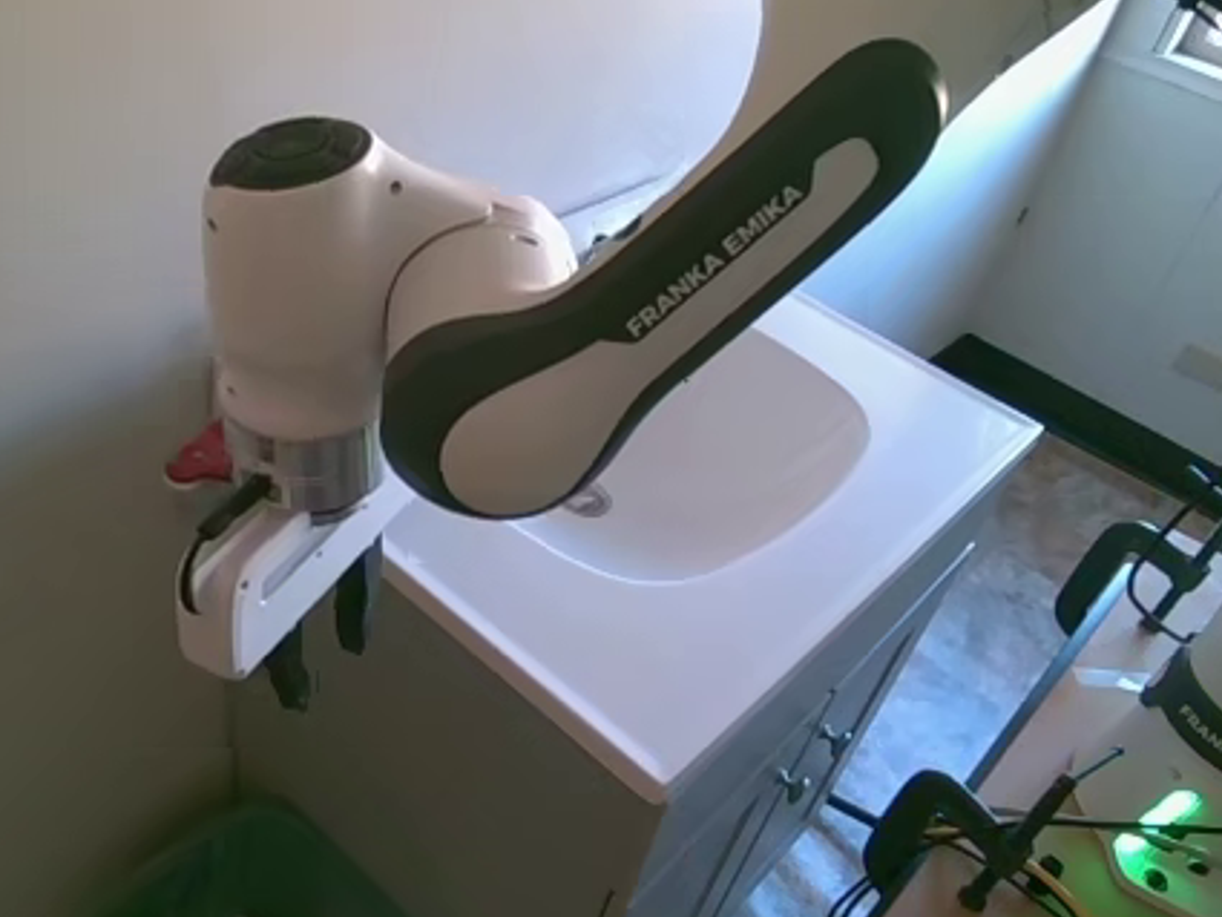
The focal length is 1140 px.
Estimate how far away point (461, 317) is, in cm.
47.0
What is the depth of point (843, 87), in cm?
41.9
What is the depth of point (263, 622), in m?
0.596
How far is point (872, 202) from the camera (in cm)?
44.4
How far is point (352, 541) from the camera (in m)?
0.655
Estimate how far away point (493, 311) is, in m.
0.466
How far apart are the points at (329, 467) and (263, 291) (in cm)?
10.0
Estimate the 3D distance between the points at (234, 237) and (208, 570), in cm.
16.2
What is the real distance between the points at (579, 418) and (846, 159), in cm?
14.0
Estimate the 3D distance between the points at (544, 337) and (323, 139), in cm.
14.6
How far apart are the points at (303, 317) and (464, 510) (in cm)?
11.4
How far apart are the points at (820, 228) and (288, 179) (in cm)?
21.8
